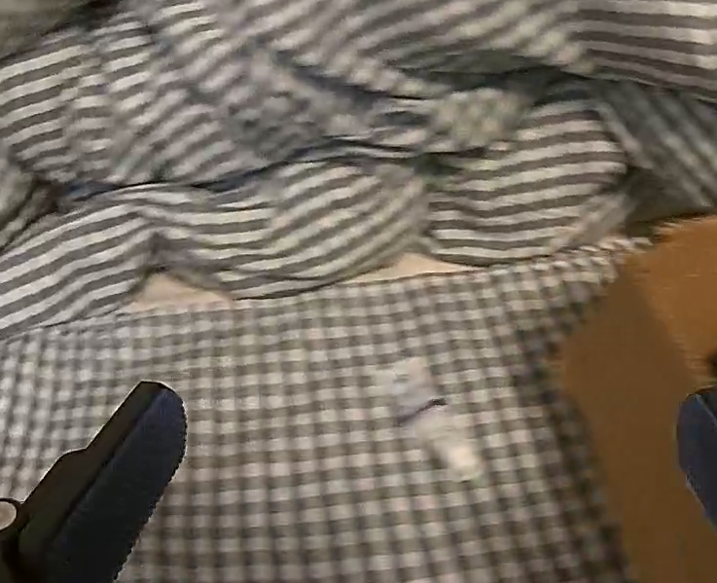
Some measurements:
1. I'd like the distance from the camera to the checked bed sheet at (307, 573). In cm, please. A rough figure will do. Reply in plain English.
The checked bed sheet at (307, 573) lies at roughly 34 cm from the camera.
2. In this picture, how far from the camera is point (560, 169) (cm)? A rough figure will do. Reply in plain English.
Point (560, 169) appears at a camera distance of 49 cm.
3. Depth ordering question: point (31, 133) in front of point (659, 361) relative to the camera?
no
